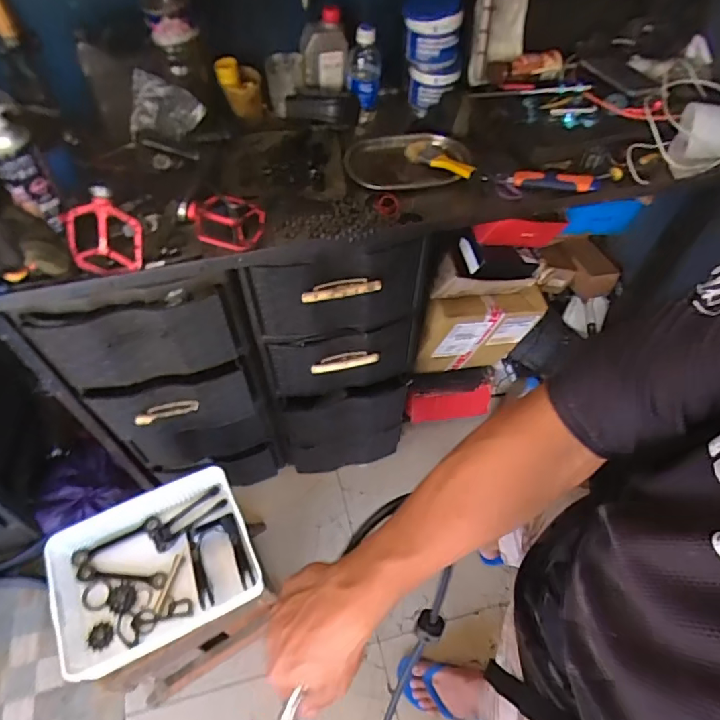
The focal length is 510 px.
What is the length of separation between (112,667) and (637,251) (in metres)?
1.392

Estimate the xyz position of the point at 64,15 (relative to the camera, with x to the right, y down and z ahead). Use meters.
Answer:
(-0.482, -0.561, 0.827)

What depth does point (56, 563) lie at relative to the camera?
919 millimetres

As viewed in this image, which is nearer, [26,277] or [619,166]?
[26,277]

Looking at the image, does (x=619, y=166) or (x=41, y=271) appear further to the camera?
(x=619, y=166)

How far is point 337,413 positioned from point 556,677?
75.9 cm

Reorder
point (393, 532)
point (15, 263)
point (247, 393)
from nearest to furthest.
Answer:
point (393, 532)
point (15, 263)
point (247, 393)

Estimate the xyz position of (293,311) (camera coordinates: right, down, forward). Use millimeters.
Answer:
(-122, -89, 931)

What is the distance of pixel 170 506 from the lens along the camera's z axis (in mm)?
999

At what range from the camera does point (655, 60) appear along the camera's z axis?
96.7cm

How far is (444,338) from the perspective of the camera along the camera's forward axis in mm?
1202

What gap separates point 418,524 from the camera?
40.1 cm

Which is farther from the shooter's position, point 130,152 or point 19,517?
point 19,517

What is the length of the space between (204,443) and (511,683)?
868mm

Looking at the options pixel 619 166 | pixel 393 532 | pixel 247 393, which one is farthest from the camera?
pixel 247 393

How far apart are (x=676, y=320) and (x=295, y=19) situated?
89.4 cm

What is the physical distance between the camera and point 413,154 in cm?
92.8

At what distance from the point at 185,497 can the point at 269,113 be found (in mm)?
773

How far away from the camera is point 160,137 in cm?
88.1

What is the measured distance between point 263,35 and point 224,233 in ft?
1.266

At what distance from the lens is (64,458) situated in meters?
1.392

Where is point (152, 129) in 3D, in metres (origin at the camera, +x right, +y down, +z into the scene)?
(-0.356, -0.395, 0.872)

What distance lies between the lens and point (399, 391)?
1182 millimetres
